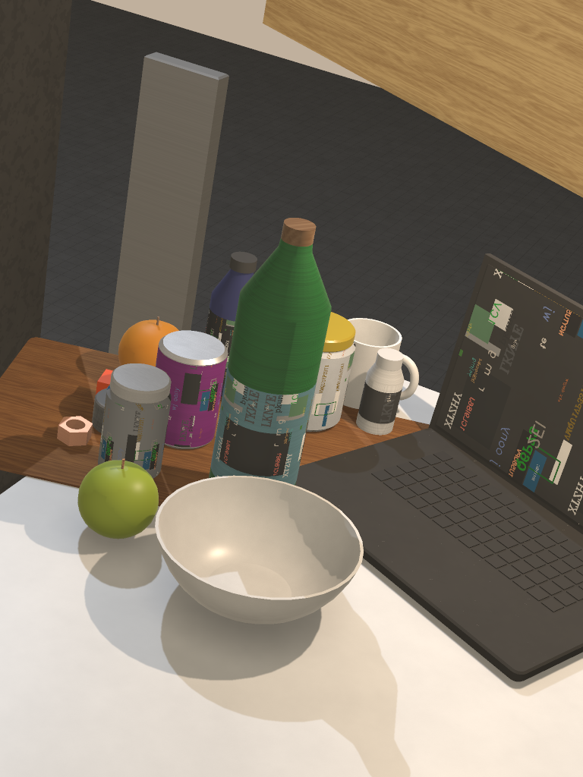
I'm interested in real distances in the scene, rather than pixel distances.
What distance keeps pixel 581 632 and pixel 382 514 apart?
0.780 feet

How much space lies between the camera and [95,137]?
491.4 cm

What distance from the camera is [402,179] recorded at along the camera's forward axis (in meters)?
5.085

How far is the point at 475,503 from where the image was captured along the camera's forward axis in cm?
147.0

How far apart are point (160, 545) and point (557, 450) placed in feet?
1.543

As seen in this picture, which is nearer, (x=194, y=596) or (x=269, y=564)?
(x=194, y=596)

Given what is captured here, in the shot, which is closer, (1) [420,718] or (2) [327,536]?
(1) [420,718]

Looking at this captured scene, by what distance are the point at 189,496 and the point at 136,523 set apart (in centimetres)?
5.6

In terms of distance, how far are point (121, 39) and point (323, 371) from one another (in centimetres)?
486.4

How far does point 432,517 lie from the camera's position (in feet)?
4.693

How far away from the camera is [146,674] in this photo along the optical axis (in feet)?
3.831

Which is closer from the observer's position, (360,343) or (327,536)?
(327,536)

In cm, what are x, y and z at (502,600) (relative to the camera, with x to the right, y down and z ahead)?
(20.2, 20.3, 132.4)

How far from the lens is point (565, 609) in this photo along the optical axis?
52.30 inches

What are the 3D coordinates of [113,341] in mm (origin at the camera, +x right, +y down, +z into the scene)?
(-414, -110, 3216)

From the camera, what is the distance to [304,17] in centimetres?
647.3

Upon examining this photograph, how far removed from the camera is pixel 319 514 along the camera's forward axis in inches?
52.35
